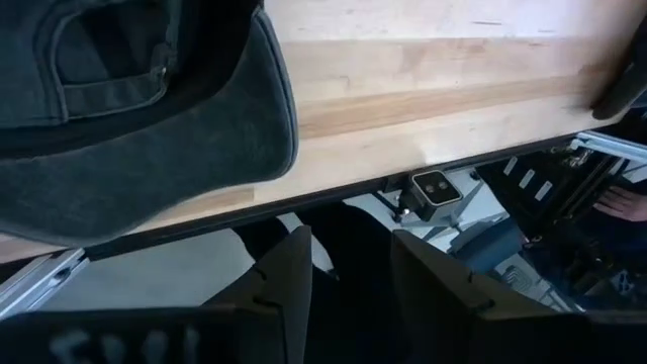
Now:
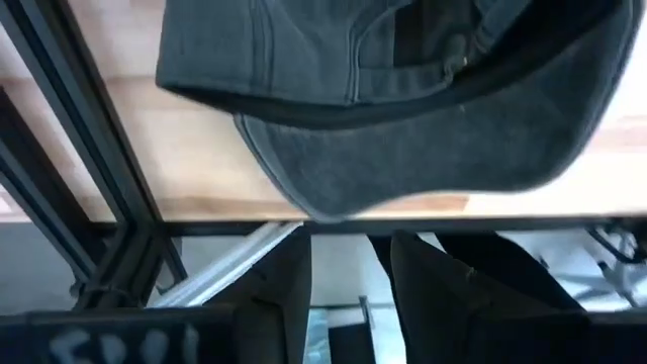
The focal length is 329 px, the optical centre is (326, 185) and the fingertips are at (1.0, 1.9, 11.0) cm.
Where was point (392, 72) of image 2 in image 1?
[106, 84]
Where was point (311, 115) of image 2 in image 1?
[10, 140]
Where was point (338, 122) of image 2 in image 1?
[55, 142]
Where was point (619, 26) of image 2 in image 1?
[259, 38]
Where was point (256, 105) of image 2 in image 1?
out of view
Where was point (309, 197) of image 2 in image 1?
[50, 227]
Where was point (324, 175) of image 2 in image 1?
[62, 200]
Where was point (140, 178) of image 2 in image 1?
out of view
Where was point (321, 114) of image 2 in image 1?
[25, 137]
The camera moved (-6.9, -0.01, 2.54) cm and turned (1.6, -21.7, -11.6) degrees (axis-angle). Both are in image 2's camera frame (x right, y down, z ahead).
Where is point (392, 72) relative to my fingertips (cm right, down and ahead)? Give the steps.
In image 1: (106, 84)
Lens distortion: small
Corrected for the turn = (106, 84) rotated by (-1.6, 21.7, 11.6) degrees = (275, 83)
Parallax in x = 275 − 392 = -117 px
Pixels from centre = 275 − 326 = -51 px
Depth = (focal length × move right − pixels from centre × move ahead) ÷ parallax = (329 × (-6.9) − (-51) × 2.54) ÷ (-117) = (-2270.1 − (-129.54)) ÷ (-117) = -2140.56 ÷ (-117) = 18.3 cm
Right of the camera = (x − centre x) × depth ÷ focal length = (392 − 326) × 18.3 ÷ 329 = 3.7 cm
Down from the camera = (y − centre y) × depth ÷ focal length = (72 − 185) × 18.3 ÷ 329 = -6.3 cm
Offset = (right, down, depth) − fingertips = (3.7, -6.3, 18.3) − (1.0, 1.9, 11.0) = (2.7, -8.2, 7.3) cm
Between the fingers? no
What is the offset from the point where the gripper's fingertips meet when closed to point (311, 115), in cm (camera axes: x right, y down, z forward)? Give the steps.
In image 1: (10, 140)
Lens distortion: small
Corrected for the turn = (10, 140) rotated by (-1.6, 21.7, 11.6) degrees = (203, 120)
Parallax in x = 203 − 311 = -108 px
Pixels from centre = 203 − 326 = -123 px
Depth = (focal length × move right − pixels from centre × move ahead) ÷ parallax = (329 × (-6.9) − (-123) × 2.54) ÷ (-108) = (-2270.1 − (-312.42)) ÷ (-108) = -1957.68 ÷ (-108) = 18.1 cm
Right of the camera = (x − centre x) × depth ÷ focal length = (311 − 326) × 18.1 ÷ 329 = -0.8 cm
Down from the camera = (y − centre y) × depth ÷ focal length = (115 − 185) × 18.1 ÷ 329 = -3.9 cm
Offset = (right, down, depth) − fingertips = (-0.8, -3.9, 18.1) − (1.0, 1.9, 11.0) = (-1.8, -5.8, 7.1) cm
Between the fingers? no
